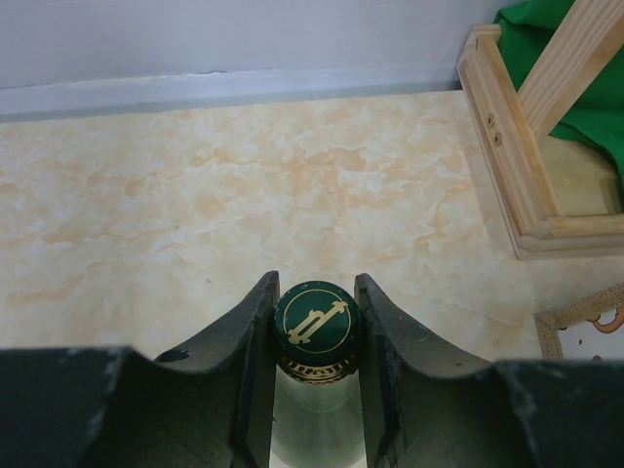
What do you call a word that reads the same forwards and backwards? A palindrome
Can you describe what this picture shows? A black two-fingered gripper holds a bottle with a dark green and gold cap over a pale marbled surface, with a wooden frame and green cloth off to the right.
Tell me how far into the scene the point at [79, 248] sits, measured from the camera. Depth: 31.6 centimeters.
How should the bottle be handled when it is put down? Lower it gently, keeping it upright
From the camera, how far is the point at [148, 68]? Somewhere near 38.9 centimeters.
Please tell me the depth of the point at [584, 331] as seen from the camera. 26.1 centimeters.
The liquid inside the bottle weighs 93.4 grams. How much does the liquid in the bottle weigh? The liquid in the bottle weighs 93.4 grams.
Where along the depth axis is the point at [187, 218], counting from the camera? Estimated at 33.1 centimeters.
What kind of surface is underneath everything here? A cream, marble-patterned surface
